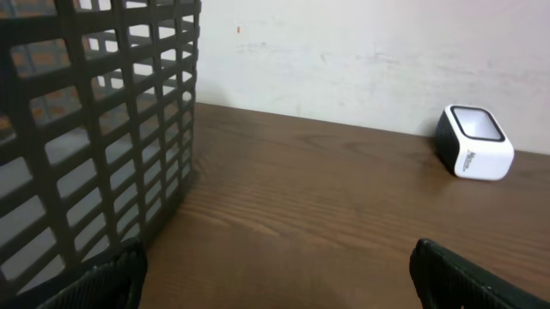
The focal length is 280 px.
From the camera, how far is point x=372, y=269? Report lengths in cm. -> Around 29.1 cm.
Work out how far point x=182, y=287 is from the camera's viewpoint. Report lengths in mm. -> Around 257 mm.
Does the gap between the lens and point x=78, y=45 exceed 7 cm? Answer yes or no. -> Yes.
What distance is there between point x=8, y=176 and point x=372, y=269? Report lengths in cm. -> Around 42.7 cm.
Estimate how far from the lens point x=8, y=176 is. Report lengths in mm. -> Around 324 mm.
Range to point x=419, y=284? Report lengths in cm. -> Around 8.9 cm.
